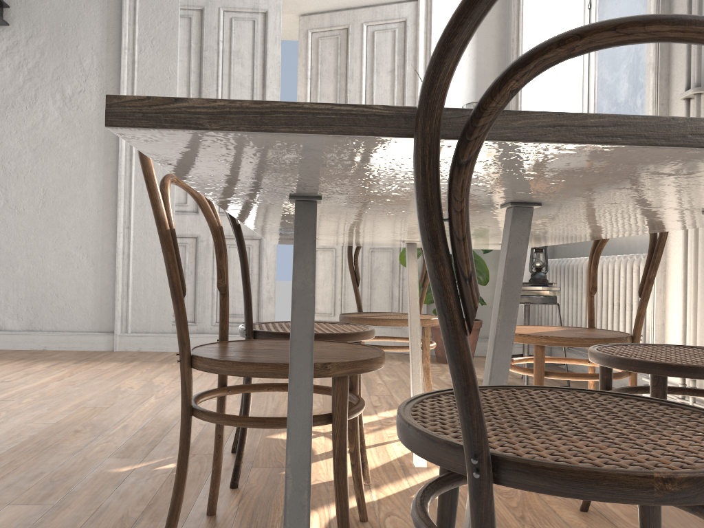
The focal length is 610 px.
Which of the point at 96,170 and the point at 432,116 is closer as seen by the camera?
the point at 432,116

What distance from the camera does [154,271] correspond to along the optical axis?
15.3 ft

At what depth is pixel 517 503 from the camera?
1679mm

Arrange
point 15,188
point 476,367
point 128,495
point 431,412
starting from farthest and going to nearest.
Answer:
point 15,188
point 476,367
point 128,495
point 431,412

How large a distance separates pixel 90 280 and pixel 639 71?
4103 millimetres

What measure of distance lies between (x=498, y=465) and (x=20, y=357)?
4384mm

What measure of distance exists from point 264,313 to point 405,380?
60.9 inches

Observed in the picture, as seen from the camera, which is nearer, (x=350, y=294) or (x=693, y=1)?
(x=693, y=1)

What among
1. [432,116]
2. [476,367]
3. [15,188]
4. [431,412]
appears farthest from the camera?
[15,188]

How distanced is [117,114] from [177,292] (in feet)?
2.32

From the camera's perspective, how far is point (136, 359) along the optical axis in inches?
165

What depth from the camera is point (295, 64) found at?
42389 mm

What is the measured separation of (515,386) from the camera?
38.2 inches

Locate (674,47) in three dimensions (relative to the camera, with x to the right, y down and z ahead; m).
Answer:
(1.36, -0.93, 2.56)

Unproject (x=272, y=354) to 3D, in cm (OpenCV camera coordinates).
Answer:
(-17, 18, 129)

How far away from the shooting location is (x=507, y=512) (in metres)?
1.61

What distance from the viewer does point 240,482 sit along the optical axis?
1.80 m

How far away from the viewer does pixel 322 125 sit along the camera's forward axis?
0.56 m

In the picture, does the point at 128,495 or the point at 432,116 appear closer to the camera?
the point at 432,116

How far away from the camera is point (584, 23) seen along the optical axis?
452 centimetres

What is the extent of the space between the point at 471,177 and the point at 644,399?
54cm

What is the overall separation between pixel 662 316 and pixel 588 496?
2.32 m

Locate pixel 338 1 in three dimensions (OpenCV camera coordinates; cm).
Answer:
(-11, -216, 492)
